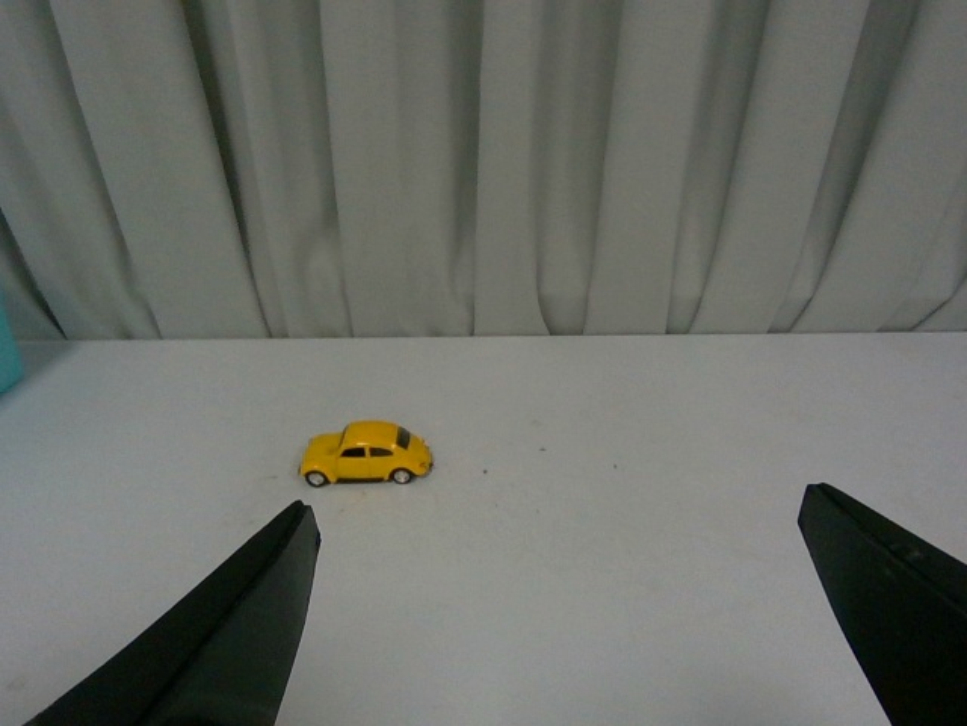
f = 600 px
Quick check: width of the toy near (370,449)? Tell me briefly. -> Just about 0.046 m.
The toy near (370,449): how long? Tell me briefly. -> 0.099 m.
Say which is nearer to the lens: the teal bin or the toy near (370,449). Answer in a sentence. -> The toy is closer.
